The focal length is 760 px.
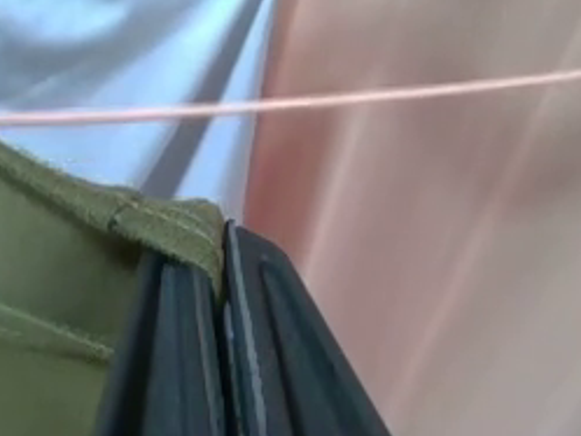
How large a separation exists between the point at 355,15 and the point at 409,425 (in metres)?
0.328

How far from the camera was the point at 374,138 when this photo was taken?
0.544 metres

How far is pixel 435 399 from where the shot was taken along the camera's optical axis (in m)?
0.614

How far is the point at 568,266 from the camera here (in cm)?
53.9

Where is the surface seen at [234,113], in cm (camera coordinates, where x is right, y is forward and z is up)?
(-4.3, 55.7, 7.5)

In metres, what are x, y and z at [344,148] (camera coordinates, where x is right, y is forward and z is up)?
(0.035, 0.553, 0.048)

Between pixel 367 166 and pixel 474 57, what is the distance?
10.0 centimetres

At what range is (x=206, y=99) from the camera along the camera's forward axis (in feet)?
1.837

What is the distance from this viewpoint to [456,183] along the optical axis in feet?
1.771

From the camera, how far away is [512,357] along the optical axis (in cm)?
57.8

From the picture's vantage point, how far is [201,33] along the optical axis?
0.537 meters

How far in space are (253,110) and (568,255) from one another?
23.5 centimetres

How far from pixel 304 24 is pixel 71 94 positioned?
17.0cm

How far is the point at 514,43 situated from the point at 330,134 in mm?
129

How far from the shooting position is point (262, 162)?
0.575 m

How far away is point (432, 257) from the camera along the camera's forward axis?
567mm

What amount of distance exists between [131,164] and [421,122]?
212mm

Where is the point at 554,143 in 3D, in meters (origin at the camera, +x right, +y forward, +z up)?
(0.161, 0.512, 0.045)
